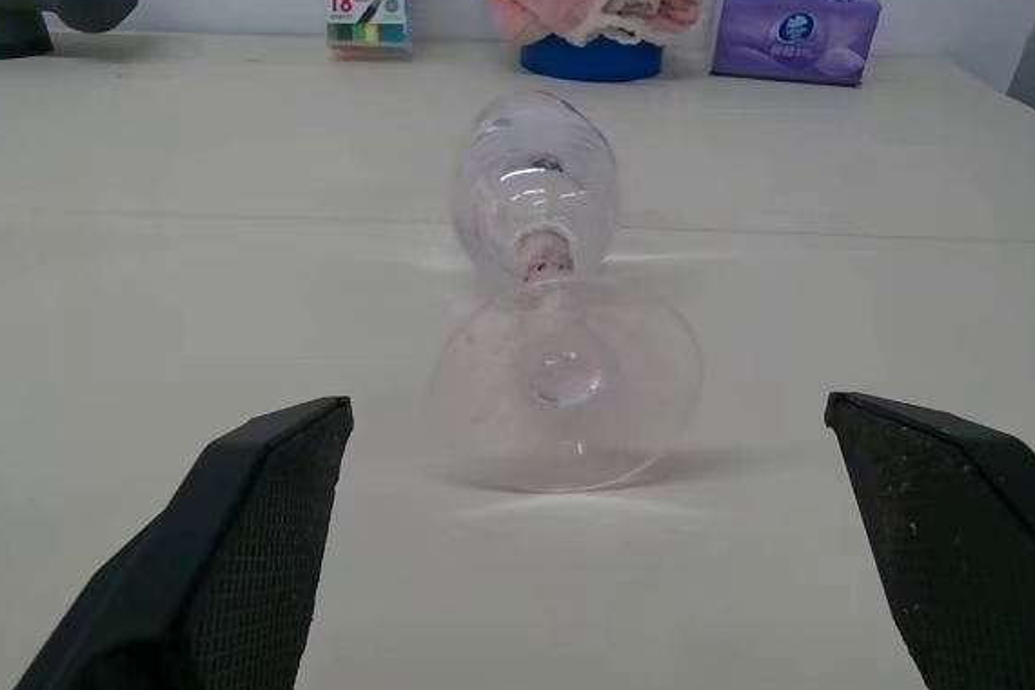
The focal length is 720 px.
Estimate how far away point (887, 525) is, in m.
0.088
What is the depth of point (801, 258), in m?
0.313
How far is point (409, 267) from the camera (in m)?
0.293
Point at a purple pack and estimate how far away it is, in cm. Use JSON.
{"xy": [805, 29], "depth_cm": 56.2}
